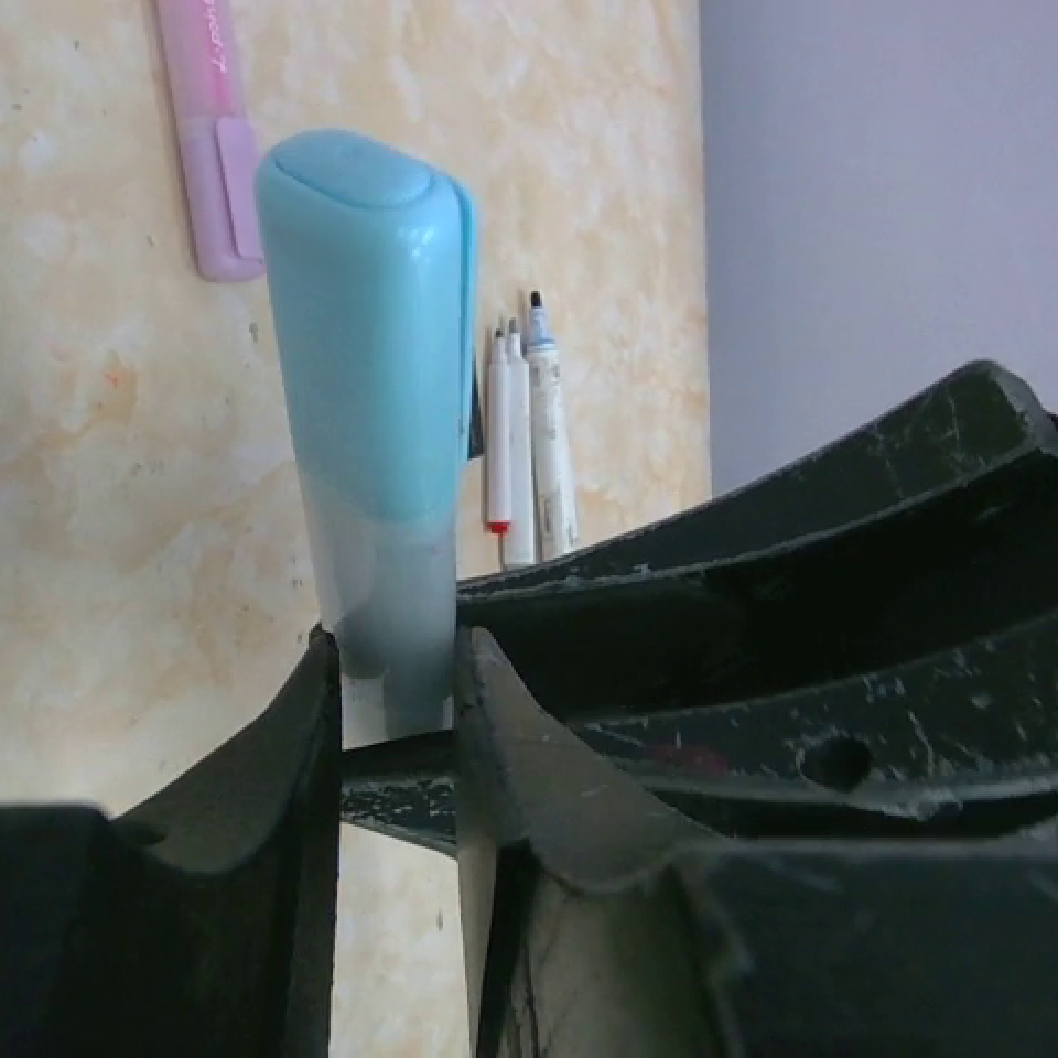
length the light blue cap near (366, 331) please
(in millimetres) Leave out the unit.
42
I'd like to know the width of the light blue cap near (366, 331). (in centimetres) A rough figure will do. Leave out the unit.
2
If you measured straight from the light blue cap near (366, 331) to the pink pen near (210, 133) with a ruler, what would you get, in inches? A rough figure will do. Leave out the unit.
8
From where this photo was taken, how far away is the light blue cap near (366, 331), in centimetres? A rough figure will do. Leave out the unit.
10
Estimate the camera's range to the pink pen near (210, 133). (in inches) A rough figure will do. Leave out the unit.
11
